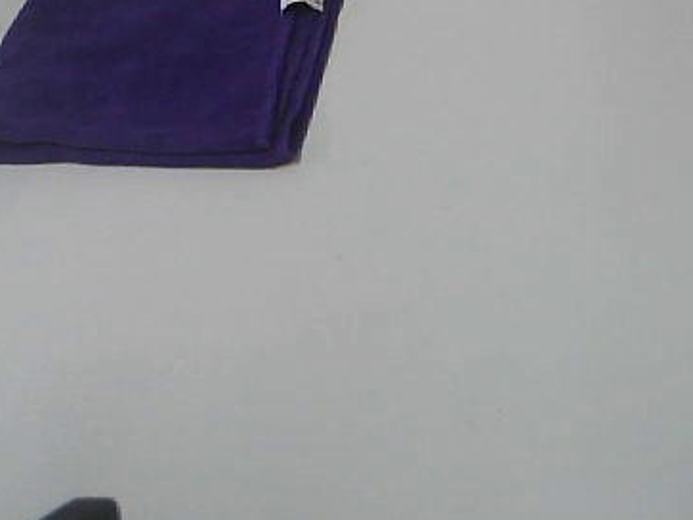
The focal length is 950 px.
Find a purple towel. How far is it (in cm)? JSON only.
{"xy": [149, 52], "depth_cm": 48.5}
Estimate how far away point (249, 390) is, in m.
0.38
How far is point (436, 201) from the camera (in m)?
0.43
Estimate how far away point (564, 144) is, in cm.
44.7
